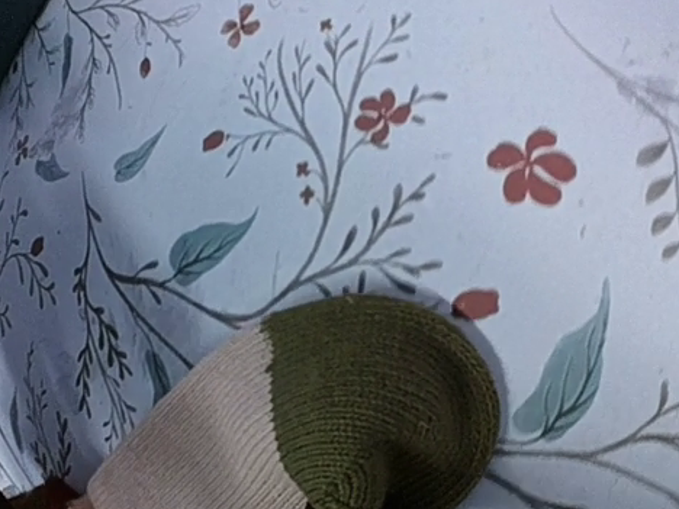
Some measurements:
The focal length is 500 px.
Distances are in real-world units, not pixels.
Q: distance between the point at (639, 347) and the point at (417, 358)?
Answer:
4.2 cm
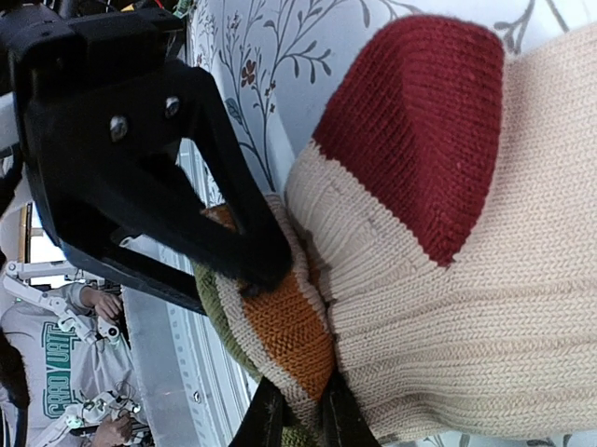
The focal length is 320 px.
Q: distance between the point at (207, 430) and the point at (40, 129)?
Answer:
23.9 cm
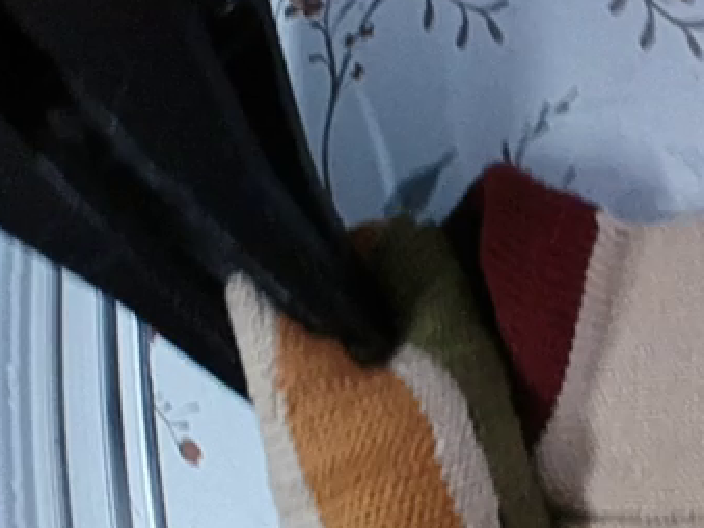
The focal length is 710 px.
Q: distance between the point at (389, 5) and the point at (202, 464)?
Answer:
11.9 cm
